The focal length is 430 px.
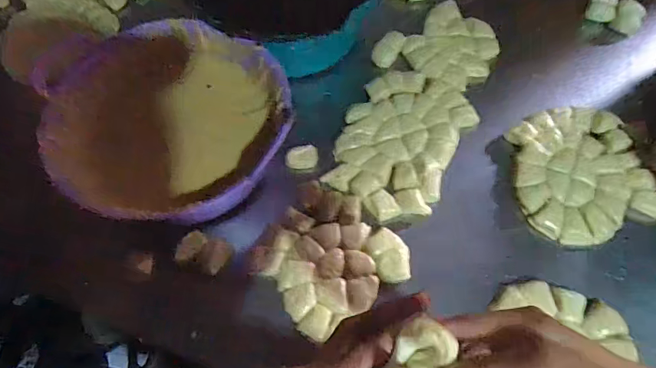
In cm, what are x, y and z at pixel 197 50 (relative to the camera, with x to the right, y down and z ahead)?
(-18.0, -18.4, 59.5)

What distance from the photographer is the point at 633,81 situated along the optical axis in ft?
2.157

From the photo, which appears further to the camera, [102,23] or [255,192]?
[102,23]

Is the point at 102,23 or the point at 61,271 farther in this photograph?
the point at 61,271

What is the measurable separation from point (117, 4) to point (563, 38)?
2.519ft

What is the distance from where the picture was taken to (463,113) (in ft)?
2.078

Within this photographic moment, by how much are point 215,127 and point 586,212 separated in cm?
49.9

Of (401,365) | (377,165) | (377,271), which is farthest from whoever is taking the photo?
(377,165)

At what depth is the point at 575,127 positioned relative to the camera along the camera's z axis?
2.009 feet

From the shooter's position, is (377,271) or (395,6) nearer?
(377,271)

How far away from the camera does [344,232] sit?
54.5cm

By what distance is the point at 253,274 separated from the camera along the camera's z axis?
1.754 feet

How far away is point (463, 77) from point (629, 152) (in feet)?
0.817

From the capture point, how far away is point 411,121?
2.047 ft

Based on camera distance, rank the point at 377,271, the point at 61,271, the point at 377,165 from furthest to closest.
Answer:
the point at 61,271
the point at 377,165
the point at 377,271

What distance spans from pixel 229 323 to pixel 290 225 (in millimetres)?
138

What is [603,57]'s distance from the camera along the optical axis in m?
0.693

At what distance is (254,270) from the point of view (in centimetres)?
53.5

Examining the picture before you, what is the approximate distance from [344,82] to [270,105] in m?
0.154

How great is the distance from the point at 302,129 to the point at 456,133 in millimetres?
226

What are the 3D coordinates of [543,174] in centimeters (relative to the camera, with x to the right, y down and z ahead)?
(28.4, -1.3, 56.6)

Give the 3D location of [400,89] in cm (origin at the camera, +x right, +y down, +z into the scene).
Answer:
(11.0, -14.4, 65.5)

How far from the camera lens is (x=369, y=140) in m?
0.610
